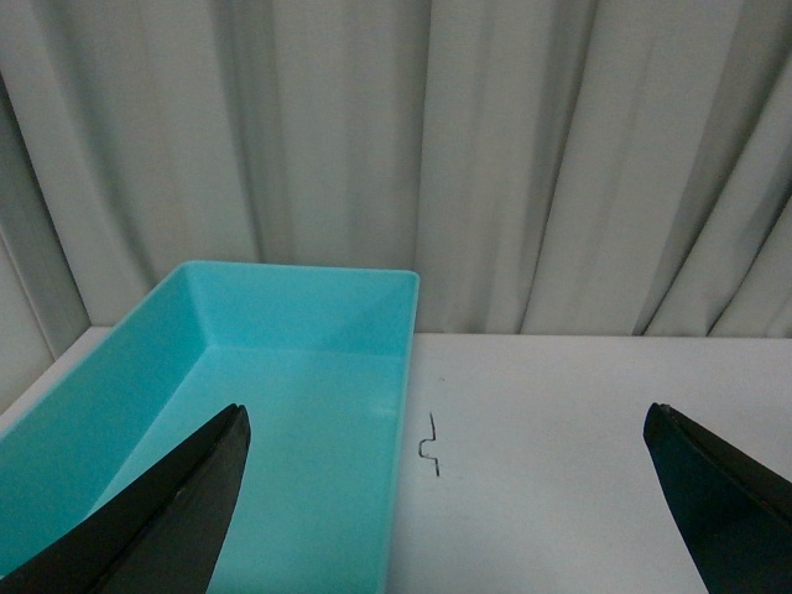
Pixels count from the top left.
- Is the small dark squiggle less than 20 cm from the gripper's fingertips? Return a boolean.
- False
